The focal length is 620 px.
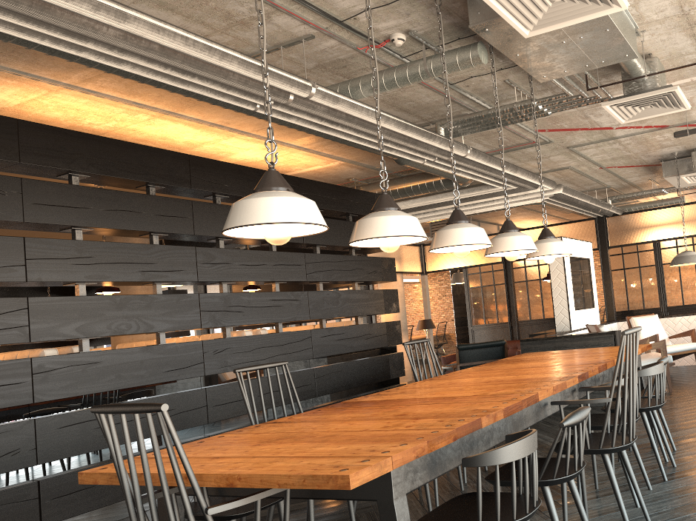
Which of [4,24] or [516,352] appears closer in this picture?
[4,24]

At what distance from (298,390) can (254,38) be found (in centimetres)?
330

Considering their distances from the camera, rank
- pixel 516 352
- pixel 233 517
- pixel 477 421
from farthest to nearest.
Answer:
pixel 516 352, pixel 233 517, pixel 477 421

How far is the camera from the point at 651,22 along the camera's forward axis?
3954 millimetres

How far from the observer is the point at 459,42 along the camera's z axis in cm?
436

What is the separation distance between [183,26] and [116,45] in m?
0.76

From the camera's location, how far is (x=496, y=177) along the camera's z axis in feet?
22.4

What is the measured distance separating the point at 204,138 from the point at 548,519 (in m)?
4.82

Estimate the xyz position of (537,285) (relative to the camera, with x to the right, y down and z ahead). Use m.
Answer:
(3.82, 0.51, 12.37)

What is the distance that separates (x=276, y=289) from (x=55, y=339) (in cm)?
203

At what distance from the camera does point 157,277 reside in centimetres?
539

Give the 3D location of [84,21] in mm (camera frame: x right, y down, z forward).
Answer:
(-1168, -1118, 3427)

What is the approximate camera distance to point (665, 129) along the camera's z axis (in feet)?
21.3

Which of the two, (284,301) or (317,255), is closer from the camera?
(284,301)

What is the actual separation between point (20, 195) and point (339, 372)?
3180 mm

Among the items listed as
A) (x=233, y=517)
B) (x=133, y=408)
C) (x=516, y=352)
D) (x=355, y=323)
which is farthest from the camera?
(x=516, y=352)

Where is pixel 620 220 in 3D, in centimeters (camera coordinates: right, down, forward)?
(474, -74, 1026)

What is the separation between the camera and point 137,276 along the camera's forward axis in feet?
17.3

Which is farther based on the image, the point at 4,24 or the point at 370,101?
the point at 370,101

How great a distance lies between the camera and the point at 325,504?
173 inches

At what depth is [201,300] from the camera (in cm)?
566

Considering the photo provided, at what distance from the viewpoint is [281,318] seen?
6269mm

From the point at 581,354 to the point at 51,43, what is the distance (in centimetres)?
364
